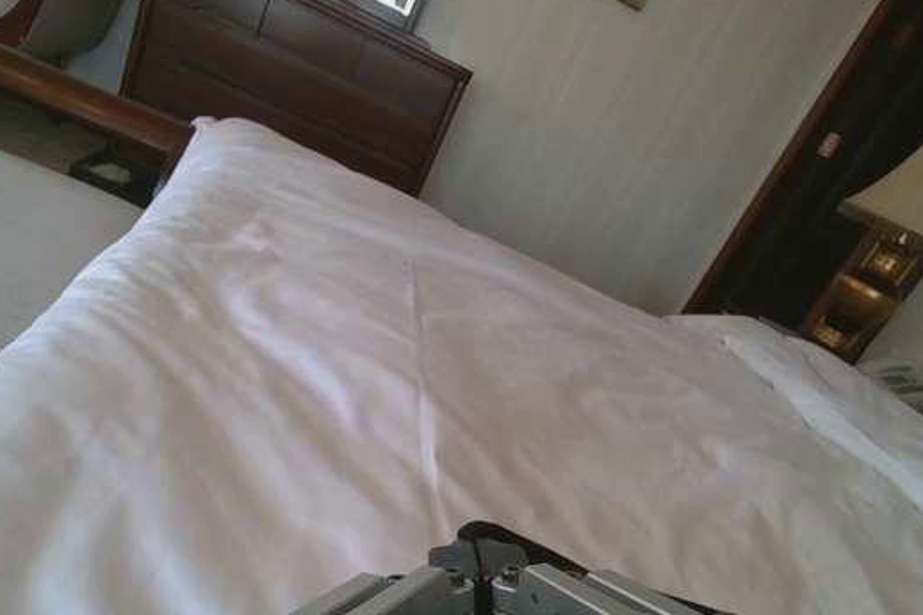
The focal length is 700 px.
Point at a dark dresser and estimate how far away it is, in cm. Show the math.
Pixel: (236, 38)
Opposite edges: (141, 11), (451, 115)
Size in the image = sqrt((451 - 141)^2 + (115 - 11)^2) = 327 px
Actual size ≈ 112.7 cm
Distance = focal length * actual size / size in the image = 700 * 112.7 / 327 = 241.3 cm
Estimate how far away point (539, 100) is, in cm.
310.5
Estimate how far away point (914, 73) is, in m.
2.963
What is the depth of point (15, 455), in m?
0.353
